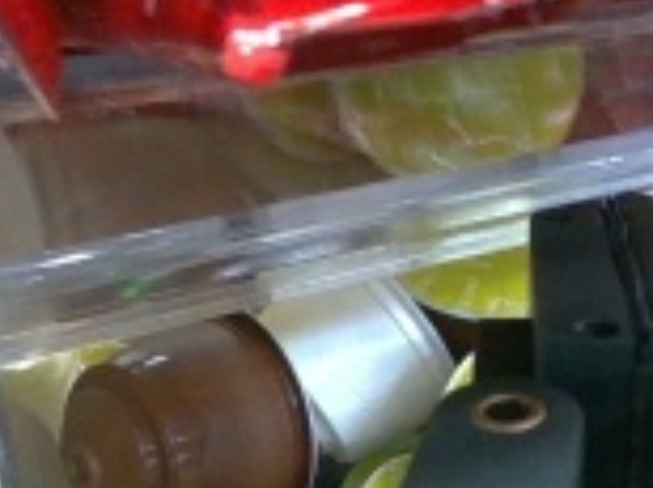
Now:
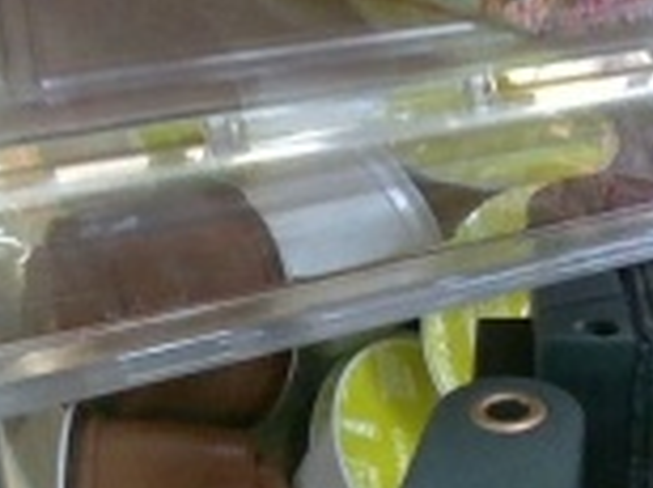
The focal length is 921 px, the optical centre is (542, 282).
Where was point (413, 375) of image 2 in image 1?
hidden
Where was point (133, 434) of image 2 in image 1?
out of view
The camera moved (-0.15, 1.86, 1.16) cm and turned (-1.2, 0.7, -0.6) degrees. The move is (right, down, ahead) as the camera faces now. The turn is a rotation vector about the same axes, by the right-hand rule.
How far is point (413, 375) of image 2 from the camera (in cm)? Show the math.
Same point in image 1: hidden, so can't triangulate
Estimated depth ≈ 16.8 cm
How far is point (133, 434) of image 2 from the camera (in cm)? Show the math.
Same point in image 1: out of view, so can't triangulate
Estimated depth ≈ 14.8 cm
